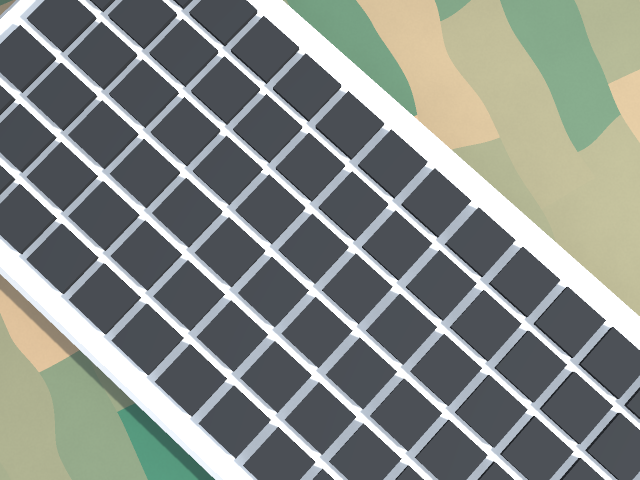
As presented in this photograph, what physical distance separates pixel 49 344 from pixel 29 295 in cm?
2.1

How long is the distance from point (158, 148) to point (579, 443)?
0.164 metres

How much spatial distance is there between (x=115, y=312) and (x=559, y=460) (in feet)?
0.481

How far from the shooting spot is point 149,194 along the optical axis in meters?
0.319

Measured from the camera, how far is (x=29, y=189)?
0.322m

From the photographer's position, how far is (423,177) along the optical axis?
1.062 ft

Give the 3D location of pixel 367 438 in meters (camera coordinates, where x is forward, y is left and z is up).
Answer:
(0.308, -0.015, -0.062)

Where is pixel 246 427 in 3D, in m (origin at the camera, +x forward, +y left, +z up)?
(0.309, 0.023, -0.058)

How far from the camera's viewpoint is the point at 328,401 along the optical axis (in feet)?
1.017

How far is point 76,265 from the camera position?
12.43 inches

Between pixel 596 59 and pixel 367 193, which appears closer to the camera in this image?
pixel 367 193

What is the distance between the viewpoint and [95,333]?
316 mm

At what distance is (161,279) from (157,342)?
0.021 m

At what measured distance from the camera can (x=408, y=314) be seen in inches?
12.37

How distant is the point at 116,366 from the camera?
1.030 feet

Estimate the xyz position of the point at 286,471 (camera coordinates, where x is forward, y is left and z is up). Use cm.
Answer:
(30.7, 1.0, -7.2)

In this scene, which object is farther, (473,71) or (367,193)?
(473,71)

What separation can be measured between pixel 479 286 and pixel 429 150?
0.047 metres

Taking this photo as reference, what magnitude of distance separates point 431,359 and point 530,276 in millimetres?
42

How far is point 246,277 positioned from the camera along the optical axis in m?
0.318
